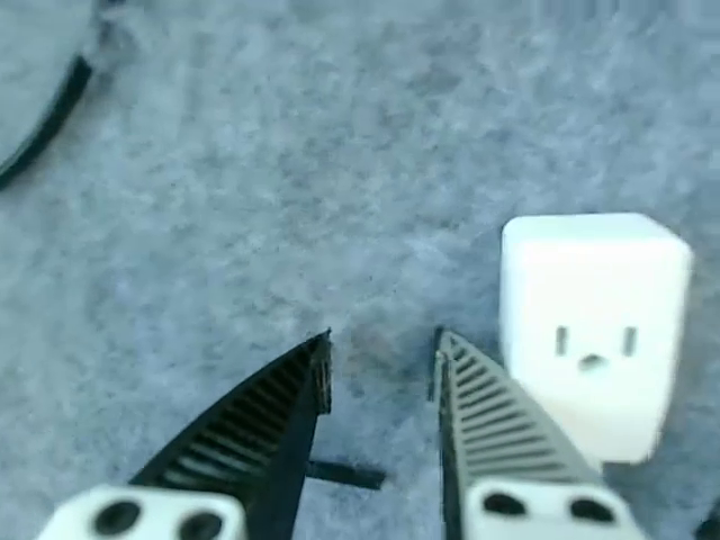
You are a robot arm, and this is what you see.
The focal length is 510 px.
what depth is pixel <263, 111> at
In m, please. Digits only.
0.118

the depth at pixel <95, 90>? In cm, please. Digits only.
12.6

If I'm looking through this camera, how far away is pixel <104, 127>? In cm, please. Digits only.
13.0

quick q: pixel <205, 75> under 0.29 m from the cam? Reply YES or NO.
YES.

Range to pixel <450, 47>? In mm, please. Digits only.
103

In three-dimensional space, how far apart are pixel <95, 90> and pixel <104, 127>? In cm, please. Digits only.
0.9

